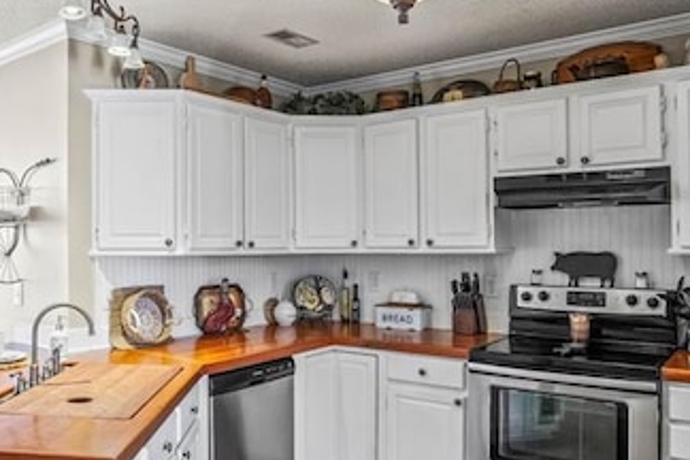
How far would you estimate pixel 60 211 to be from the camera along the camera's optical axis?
3.16 metres

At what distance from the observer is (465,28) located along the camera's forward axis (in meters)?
3.61

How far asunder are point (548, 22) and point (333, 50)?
1128mm

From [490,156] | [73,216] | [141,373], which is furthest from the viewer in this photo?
[490,156]

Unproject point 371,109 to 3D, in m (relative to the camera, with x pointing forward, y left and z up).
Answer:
(4.49, -0.15, 0.79)

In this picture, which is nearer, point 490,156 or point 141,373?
point 141,373

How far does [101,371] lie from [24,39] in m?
1.93

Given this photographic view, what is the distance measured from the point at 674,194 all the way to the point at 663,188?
59mm

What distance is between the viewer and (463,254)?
4064 millimetres

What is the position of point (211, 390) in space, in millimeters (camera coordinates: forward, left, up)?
(2884, 601, -723)

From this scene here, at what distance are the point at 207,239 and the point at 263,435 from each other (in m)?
1.05

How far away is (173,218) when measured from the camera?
330 cm

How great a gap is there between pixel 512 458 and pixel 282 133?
7.12 ft

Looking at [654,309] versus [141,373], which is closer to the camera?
[141,373]

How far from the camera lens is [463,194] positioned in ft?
12.5

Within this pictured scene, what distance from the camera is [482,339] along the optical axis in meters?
3.74

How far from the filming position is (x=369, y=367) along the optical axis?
3.64m

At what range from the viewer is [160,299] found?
344 cm

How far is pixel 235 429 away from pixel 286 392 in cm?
41

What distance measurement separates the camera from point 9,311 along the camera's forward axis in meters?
3.45

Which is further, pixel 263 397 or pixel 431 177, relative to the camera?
pixel 431 177

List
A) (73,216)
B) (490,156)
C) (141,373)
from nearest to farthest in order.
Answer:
(141,373) → (73,216) → (490,156)

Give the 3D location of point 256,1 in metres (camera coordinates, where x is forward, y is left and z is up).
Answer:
(3.05, 0.42, 1.05)
